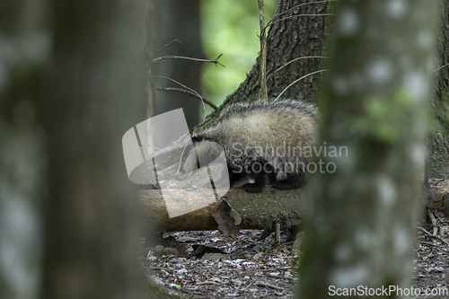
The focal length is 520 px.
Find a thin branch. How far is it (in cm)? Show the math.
Position in the image: (188, 58)
Endpoints: (147, 63), (224, 66)
Size in pixels = √((224 − 147)² + (66 − 63)²) = 77 px
Physical size ≈ 34.3 cm
Distance = focal length × physical size ÷ size in pixels = 520 × 34.3 ÷ 77 = 231.6 cm
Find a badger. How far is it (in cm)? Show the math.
Position in the image: (258, 143)
Endpoints: (180, 159), (315, 132)
Size in pixels = √((315 − 180)² + (159 − 132)²) = 138 px
Physical size ≈ 67.8 cm
Distance = focal length × physical size ÷ size in pixels = 520 × 67.8 ÷ 138 = 255.5 cm
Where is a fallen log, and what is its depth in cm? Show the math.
Position in the image: (216, 210)
Endpoints: (143, 210), (304, 208)
Size in pixels = √((304 − 143)² + (210 − 208)²) = 161 px
Physical size ≈ 70.7 cm
Distance = focal length × physical size ÷ size in pixels = 520 × 70.7 ÷ 161 = 228.3 cm
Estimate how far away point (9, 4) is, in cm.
110.0
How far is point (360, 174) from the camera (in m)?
1.174
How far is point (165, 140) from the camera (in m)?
3.094
